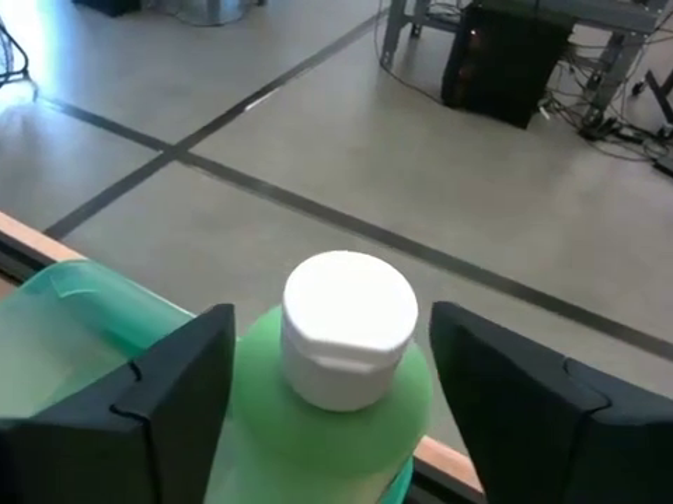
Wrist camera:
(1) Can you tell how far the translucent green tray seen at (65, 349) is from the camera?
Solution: It's 0.23 metres away.
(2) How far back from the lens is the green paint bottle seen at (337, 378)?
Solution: Maybe 0.09 metres.
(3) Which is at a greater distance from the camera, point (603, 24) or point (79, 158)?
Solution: Point (603, 24) is further.
